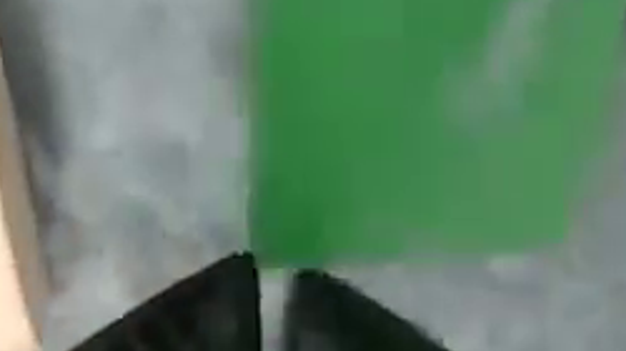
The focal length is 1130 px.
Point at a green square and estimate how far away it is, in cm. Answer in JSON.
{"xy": [436, 61], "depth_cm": 12.0}
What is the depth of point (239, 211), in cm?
13.5
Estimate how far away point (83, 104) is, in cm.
12.9
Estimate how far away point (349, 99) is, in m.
0.122
